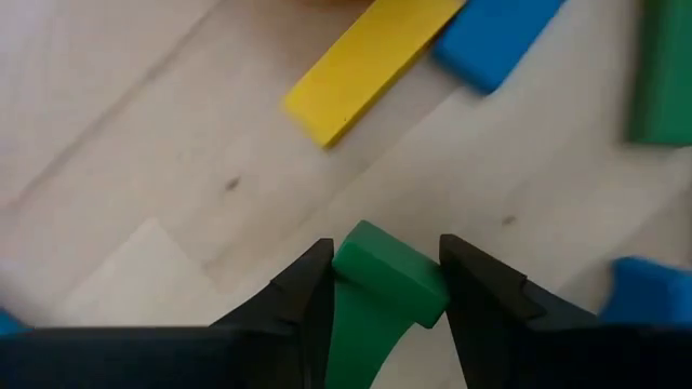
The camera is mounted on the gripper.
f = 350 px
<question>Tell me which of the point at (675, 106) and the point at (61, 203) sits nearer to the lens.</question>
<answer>The point at (675, 106).</answer>
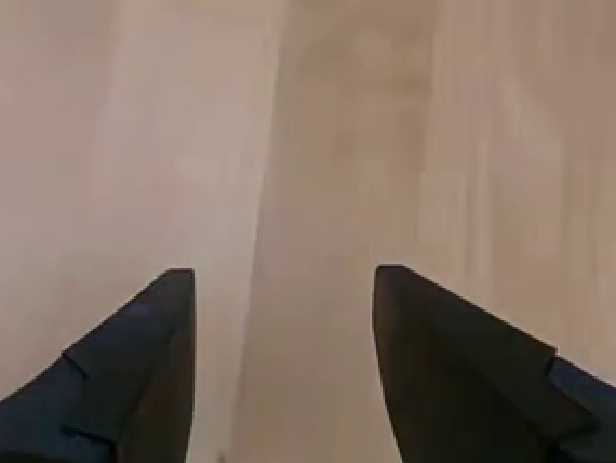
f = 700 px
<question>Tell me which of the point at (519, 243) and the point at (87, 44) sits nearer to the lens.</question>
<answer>The point at (87, 44).</answer>
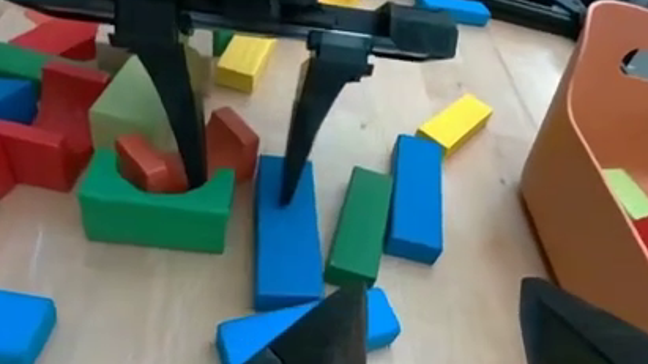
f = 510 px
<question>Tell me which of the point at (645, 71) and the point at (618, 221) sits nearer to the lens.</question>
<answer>The point at (618, 221).</answer>
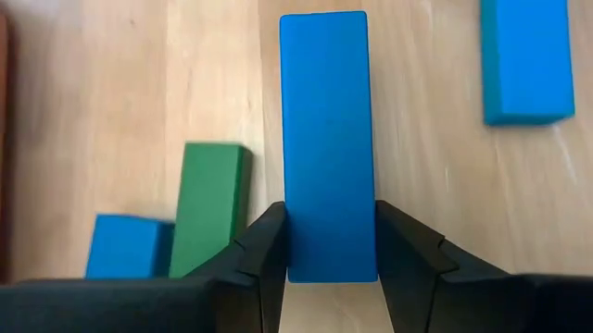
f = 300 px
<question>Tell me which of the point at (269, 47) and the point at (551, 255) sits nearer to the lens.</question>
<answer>The point at (551, 255).</answer>
